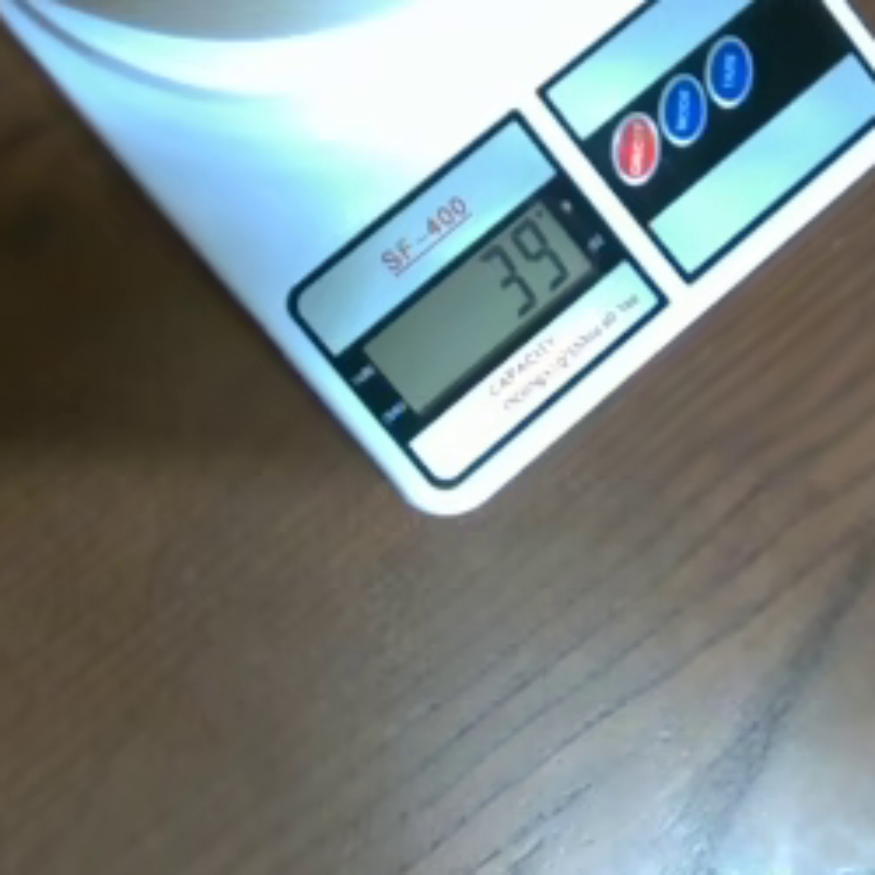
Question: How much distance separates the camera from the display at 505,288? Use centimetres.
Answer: 25.2 centimetres

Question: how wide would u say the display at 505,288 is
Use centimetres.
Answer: 2.0 centimetres

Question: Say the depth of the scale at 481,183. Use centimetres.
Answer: 25.1 centimetres

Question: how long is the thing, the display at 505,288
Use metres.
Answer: 0.052 metres

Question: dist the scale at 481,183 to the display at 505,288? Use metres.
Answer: 0.024 metres

